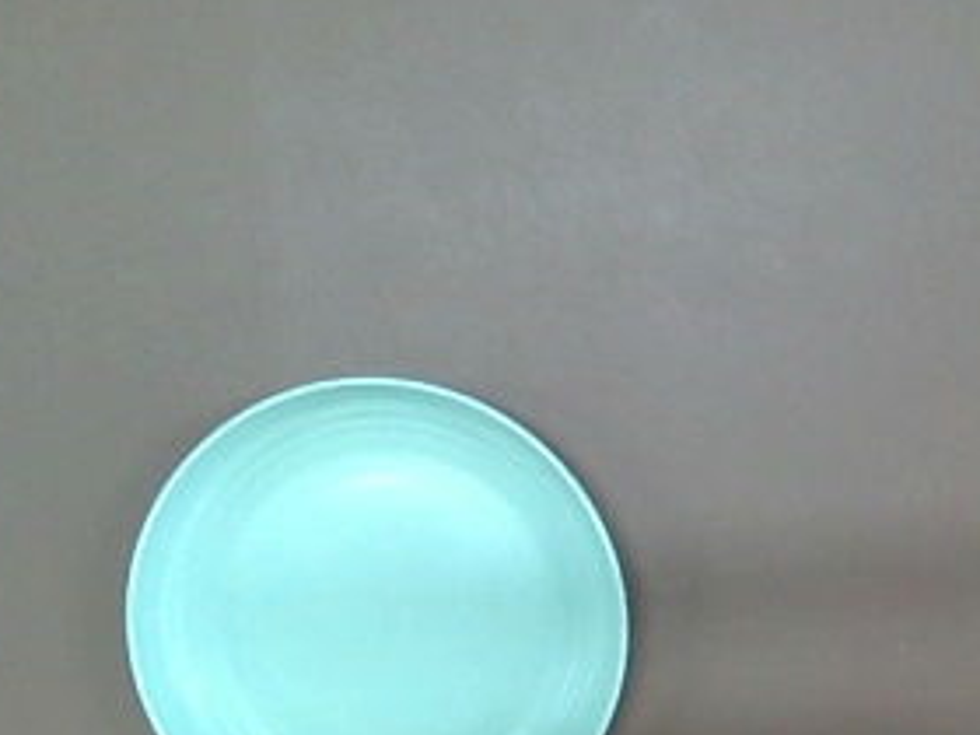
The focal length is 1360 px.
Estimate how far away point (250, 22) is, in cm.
52.7
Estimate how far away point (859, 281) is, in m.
0.54
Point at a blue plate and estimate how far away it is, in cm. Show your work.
Location: (376, 617)
Edges: (127, 623), (624, 623)
Apparent size = 624 - 127 = 497 px
True size: about 19.7 cm
Distance from the camera = focal length * true size / apparent size = 1360 * 19.7 / 497 = 53.9 cm
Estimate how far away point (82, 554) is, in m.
0.56
